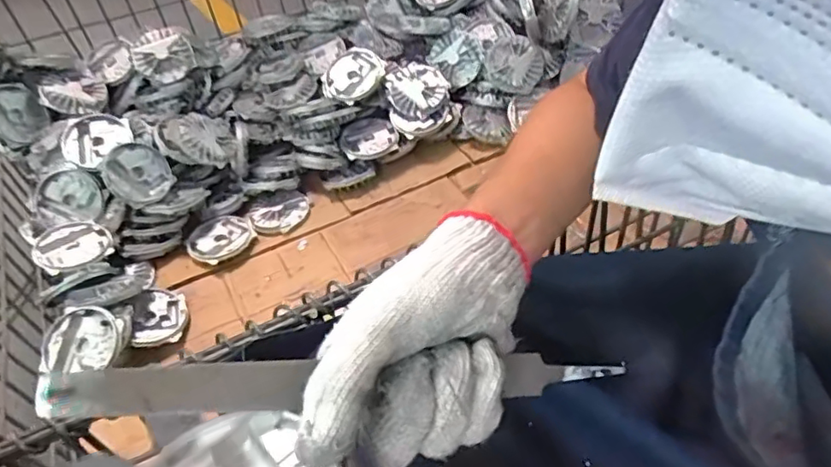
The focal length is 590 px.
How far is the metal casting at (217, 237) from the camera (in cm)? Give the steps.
Edges: (188, 254), (252, 224)
True size ≈ 12.2 cm
Size in the image = √((252 − 188)² + (254 − 224)²) = 71 px
Depth = focal length × true size ÷ size in the image = 590 × 12.2 ÷ 71 = 101.4 cm
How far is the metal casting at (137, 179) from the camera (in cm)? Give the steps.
Edges: (112, 149), (162, 199)
True size ≈ 12.3 cm
Size in the image = √((162 − 112)² + (199 − 149)²) = 71 px
Depth = focal length × true size ÷ size in the image = 590 × 12.3 ÷ 71 = 102.2 cm
